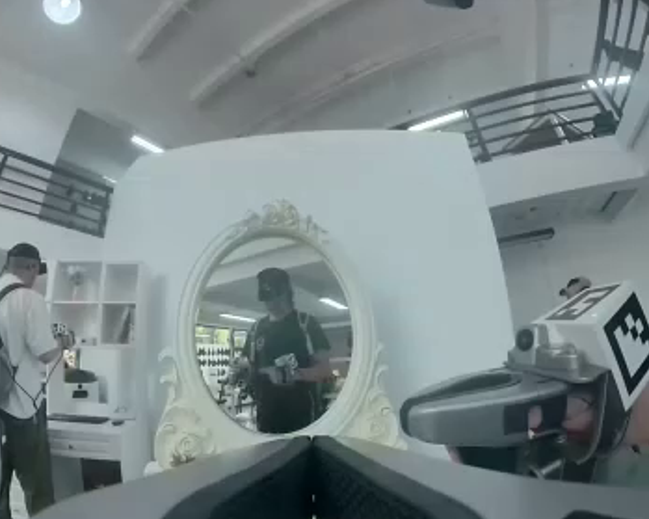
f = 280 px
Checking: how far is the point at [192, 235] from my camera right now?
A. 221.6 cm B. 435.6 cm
A.
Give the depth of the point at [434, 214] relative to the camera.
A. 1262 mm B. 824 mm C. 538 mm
A.
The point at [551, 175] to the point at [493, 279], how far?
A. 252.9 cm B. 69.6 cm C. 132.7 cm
A.
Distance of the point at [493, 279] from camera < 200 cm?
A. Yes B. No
A.
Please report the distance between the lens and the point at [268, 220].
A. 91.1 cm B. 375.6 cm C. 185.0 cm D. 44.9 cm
A.
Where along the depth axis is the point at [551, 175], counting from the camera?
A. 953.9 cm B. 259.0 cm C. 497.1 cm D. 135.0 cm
B.
